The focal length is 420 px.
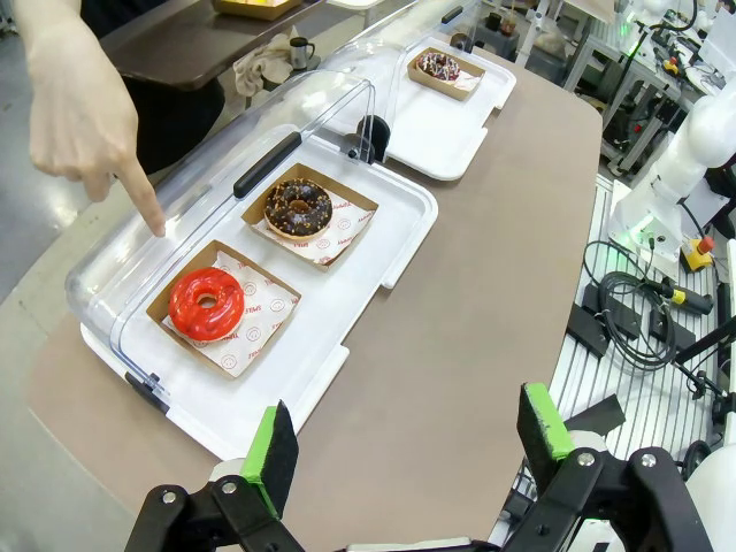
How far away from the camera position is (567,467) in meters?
0.085

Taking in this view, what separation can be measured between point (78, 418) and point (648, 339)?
1.000 meters

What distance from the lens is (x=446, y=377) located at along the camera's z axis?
494 mm

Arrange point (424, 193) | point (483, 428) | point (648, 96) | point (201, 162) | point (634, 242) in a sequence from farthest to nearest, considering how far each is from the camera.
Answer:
1. point (648, 96)
2. point (634, 242)
3. point (424, 193)
4. point (483, 428)
5. point (201, 162)

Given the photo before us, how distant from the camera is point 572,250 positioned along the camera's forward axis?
632mm

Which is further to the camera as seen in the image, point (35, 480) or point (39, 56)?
point (35, 480)

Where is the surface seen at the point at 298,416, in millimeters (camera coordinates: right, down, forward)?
(-72, 142, 419)

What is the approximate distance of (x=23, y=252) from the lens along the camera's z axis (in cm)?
141.3

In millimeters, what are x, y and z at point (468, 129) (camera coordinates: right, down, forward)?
(190, -285, 730)

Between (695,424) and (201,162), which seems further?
(695,424)

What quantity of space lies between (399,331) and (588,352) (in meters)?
0.428

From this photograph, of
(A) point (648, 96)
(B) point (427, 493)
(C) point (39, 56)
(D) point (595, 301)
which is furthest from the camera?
(A) point (648, 96)

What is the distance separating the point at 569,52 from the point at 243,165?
2682 millimetres

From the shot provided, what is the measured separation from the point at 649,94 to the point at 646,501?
2.904 metres

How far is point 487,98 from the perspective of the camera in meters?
0.801

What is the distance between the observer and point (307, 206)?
55.4 cm

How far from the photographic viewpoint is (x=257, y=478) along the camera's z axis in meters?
0.098

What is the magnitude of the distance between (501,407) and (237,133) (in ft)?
1.449

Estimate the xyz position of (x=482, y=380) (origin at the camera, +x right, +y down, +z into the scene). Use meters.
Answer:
(0.145, 0.123, 0.500)

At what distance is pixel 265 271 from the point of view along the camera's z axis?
0.493 m

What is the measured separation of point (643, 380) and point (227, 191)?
2.646ft

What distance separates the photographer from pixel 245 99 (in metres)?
1.636

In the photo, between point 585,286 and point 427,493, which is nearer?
point 427,493
